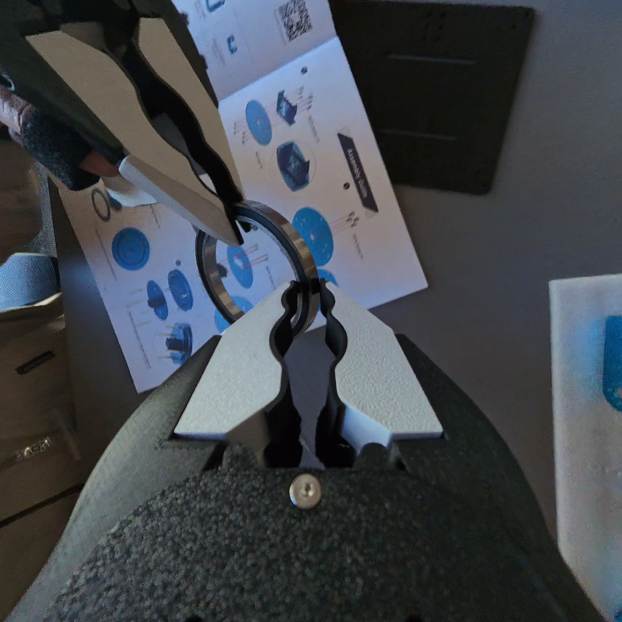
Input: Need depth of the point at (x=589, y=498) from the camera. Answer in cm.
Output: The depth is 19.9 cm.
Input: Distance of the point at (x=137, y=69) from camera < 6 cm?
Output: nope
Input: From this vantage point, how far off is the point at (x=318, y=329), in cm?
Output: Roughly 22.7 cm.
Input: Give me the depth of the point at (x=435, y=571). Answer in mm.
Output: 40 mm or so.
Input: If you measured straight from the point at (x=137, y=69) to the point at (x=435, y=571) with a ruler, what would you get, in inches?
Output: About 7.8 in.
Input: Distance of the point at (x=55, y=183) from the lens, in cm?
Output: That's 25.4 cm.
